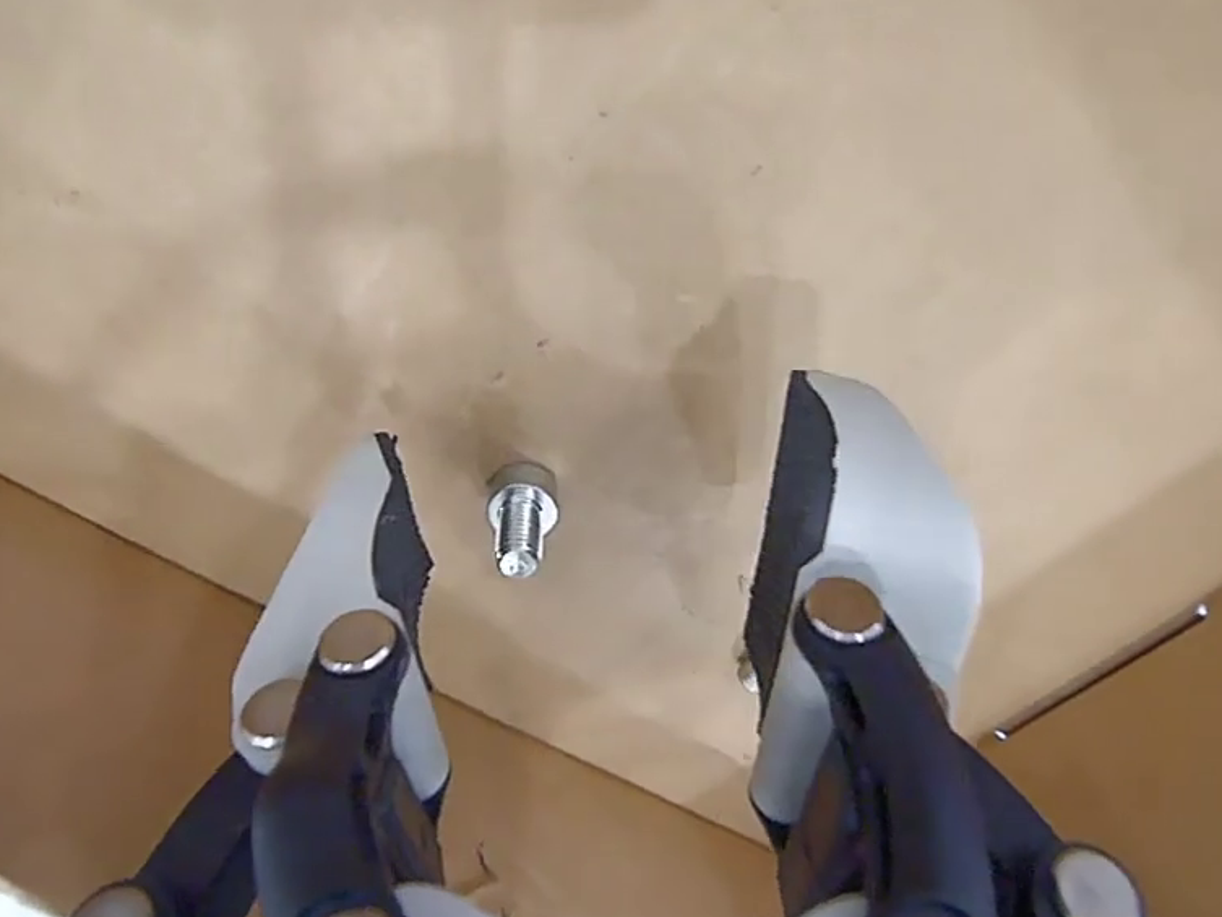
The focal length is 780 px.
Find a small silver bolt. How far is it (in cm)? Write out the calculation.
Position in the image: (521, 489)
Opposite edges: (522, 461), (522, 576)
Size in the image = 576 − 461 = 115 px
Real size ≈ 2.0 cm
Distance = focal length × real size / size in the image = 780 × 2.0 / 115 = 13.6 cm
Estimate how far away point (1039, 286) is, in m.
0.13
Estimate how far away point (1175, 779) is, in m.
0.16
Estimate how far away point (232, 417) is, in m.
0.13
